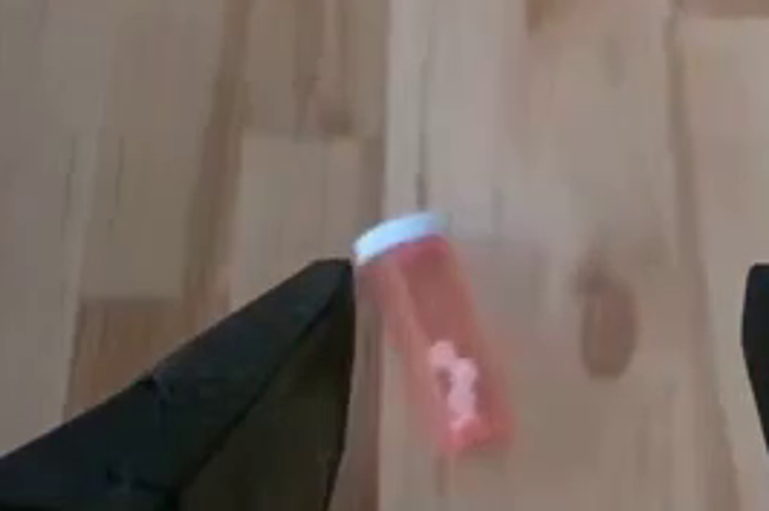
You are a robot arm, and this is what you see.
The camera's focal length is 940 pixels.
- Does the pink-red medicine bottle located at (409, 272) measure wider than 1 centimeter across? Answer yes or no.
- yes
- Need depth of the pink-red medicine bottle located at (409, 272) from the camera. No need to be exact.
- 0.27 meters
